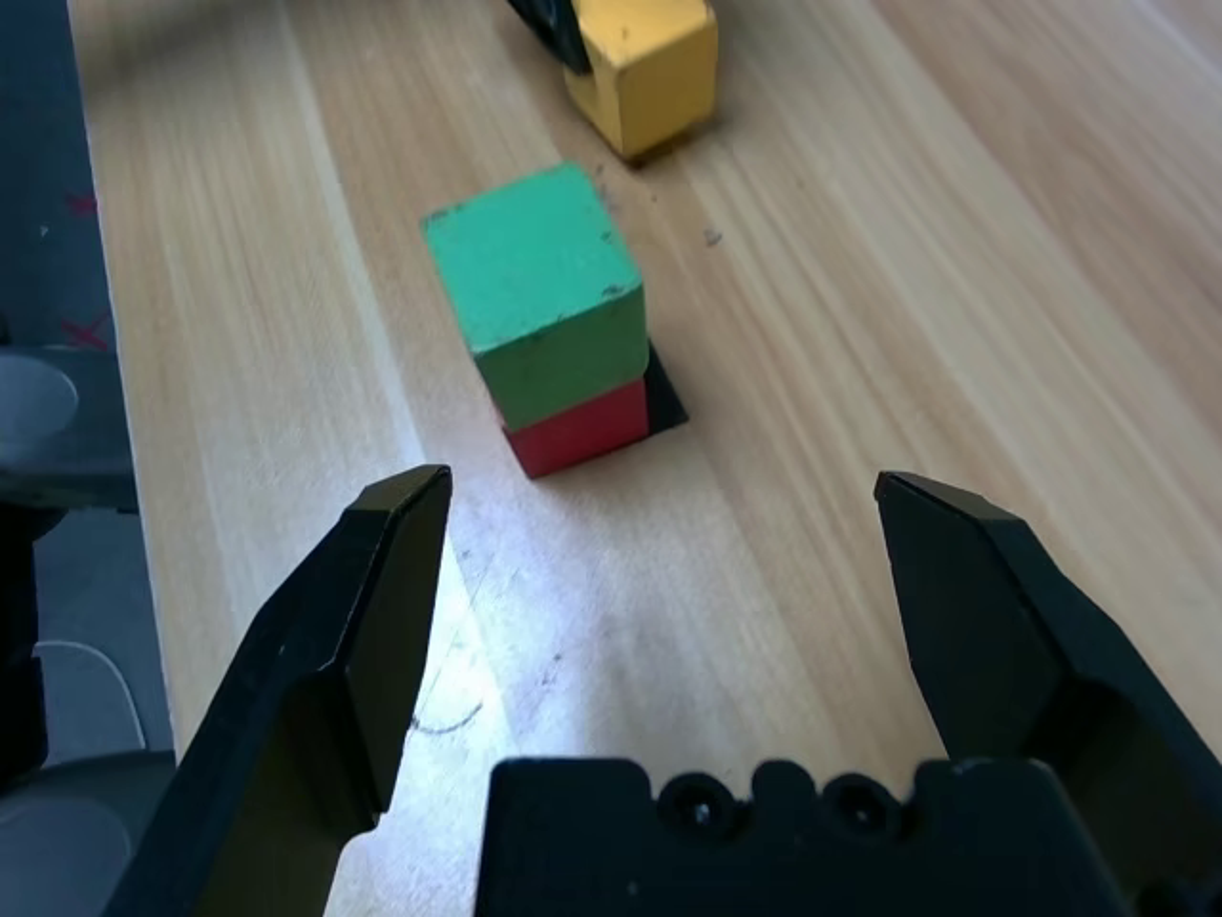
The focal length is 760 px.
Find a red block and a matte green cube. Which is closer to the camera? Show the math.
Red block: at (608, 421), depth ≈ 21.3 cm
Matte green cube: at (541, 277), depth ≈ 16.7 cm
Compare the depths: 16.7 < 21.3
Answer: matte green cube
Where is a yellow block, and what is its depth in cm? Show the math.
Position in the image: (652, 86)
Edges: (568, 79), (715, 79)
Span in the image = 715 - 568 = 147 px
True span ≈ 5.1 cm
Distance = focal length × true span / span in the image = 760 × 5.1 / 147 = 26.4 cm
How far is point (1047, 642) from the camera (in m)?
0.082
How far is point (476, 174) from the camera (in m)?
0.283
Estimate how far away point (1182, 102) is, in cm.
25.9
